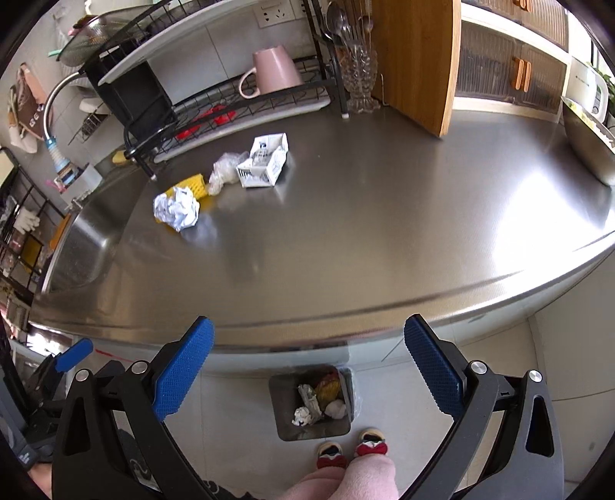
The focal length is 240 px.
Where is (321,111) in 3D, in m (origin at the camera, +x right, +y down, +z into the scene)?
(0.027, -0.259, 0.377)

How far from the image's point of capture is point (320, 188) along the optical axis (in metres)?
0.27

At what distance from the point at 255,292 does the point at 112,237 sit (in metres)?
0.86

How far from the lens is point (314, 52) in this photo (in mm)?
408

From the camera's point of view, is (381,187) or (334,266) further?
(381,187)

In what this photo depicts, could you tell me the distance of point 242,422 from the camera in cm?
81.2

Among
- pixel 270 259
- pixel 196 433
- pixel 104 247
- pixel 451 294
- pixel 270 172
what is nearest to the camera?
pixel 451 294

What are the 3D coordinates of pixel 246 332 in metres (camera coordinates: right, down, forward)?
(-0.054, 0.071, 0.198)

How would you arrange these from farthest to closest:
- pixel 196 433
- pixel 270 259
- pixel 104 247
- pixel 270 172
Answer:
pixel 196 433 > pixel 104 247 > pixel 270 172 > pixel 270 259

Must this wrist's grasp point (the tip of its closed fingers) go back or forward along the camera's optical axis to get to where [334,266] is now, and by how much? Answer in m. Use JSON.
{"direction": "forward", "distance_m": 0.083}

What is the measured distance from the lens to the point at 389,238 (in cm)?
21.5

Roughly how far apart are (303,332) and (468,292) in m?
0.15

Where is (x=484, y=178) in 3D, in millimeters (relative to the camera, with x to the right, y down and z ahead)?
(224, -94, 226)

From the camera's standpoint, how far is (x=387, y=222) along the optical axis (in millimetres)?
225

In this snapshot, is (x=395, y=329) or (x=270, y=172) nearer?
(x=395, y=329)

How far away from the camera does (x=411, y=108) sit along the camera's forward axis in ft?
0.96

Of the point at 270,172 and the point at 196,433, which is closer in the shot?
the point at 270,172

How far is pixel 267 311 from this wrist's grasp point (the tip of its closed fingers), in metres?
0.09

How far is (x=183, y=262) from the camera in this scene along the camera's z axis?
0.853ft

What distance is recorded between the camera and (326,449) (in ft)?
2.23

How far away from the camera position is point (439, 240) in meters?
0.20

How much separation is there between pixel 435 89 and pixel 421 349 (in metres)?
0.32

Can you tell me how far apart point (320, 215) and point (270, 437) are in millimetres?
971

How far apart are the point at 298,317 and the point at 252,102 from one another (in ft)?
1.03

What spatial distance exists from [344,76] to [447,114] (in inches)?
6.62

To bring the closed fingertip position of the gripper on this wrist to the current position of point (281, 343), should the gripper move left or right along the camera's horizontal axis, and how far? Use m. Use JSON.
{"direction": "left", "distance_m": 0.022}

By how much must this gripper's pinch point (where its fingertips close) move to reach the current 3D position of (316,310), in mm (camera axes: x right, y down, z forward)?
(7, 12, 66)
